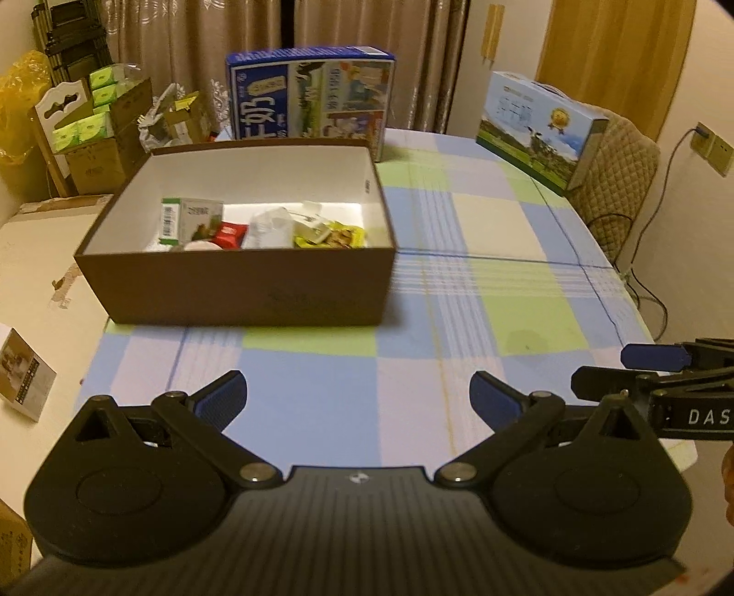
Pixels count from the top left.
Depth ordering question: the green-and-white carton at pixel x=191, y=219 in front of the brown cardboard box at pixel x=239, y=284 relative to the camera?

No.

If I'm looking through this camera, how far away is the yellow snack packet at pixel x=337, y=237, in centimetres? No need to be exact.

Roughly 46 cm.

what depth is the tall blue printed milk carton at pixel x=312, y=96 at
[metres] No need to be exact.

Roughly 0.49 m.

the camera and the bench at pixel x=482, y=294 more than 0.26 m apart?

Yes.

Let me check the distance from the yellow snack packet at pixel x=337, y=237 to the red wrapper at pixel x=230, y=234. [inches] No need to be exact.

Roughly 6 in.

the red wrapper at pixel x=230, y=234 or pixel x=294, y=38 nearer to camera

The red wrapper at pixel x=230, y=234.

